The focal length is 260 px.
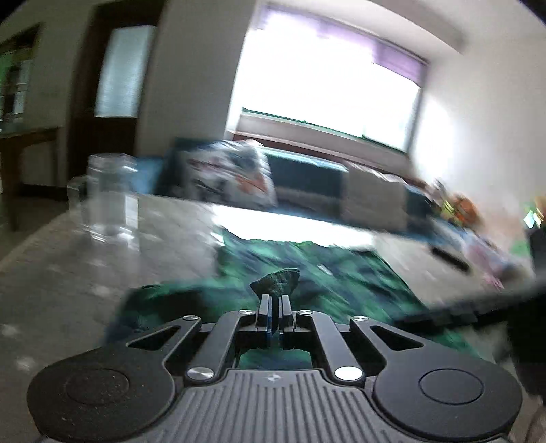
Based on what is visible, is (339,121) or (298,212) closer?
(298,212)

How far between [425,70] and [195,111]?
2777 millimetres

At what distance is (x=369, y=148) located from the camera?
2613 mm

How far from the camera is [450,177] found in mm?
2006

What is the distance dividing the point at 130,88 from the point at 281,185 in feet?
6.05

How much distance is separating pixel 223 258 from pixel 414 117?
320.7 centimetres

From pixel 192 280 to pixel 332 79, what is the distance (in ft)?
9.29

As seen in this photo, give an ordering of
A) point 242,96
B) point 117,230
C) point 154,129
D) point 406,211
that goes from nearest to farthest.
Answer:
1. point 117,230
2. point 154,129
3. point 406,211
4. point 242,96

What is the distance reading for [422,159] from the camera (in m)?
2.44

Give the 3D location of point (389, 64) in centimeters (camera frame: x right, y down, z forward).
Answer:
(133.2, -206.7, 223.6)

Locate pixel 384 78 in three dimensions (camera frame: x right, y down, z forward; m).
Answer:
(1.277, -1.894, 2.339)

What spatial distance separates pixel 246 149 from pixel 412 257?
1429mm

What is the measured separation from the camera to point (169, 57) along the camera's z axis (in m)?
1.54

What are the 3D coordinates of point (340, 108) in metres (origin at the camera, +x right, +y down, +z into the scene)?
(0.726, -1.479, 2.525)

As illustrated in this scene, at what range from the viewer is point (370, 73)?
2.31m

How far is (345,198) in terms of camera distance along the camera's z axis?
195.6 centimetres

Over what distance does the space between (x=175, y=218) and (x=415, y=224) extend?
2194 millimetres

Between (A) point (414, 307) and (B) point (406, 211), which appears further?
(B) point (406, 211)

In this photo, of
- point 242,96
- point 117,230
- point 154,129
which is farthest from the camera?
point 242,96

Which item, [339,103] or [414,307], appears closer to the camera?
[414,307]

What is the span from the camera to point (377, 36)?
206.0 centimetres

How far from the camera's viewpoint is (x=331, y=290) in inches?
15.62

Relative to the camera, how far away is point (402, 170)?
8.971 ft
